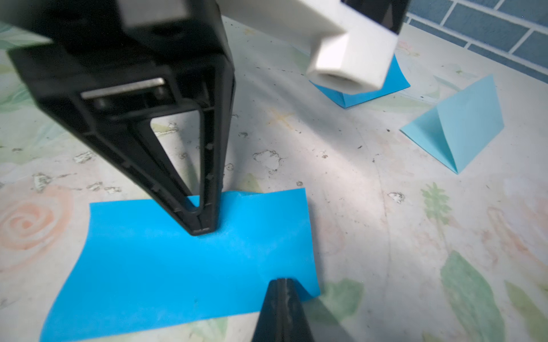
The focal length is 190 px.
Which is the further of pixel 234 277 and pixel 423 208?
pixel 423 208

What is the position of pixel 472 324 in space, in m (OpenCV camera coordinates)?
(0.106, 0.074, 0.103)

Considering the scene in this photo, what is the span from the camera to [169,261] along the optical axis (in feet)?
0.332

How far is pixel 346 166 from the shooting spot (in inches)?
6.14

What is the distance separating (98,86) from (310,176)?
0.121 metres

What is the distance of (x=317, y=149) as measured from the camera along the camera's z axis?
0.533 ft

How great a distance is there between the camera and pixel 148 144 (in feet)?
0.321

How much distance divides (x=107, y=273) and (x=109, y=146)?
0.062 m

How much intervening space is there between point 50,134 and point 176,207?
0.424ft

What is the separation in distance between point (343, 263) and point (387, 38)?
0.107 m

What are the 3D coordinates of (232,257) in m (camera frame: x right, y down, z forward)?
(-0.024, 0.041, 0.105)

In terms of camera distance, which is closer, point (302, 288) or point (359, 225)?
point (302, 288)

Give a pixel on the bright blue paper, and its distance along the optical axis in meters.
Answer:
(177, 266), 0.100 meters

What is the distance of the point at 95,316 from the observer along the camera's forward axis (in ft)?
0.286

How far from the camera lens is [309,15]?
0.076 m

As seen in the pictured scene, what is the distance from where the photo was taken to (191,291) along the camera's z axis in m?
0.096

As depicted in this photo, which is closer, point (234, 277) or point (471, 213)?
point (234, 277)

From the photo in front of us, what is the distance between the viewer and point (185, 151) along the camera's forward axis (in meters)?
0.145
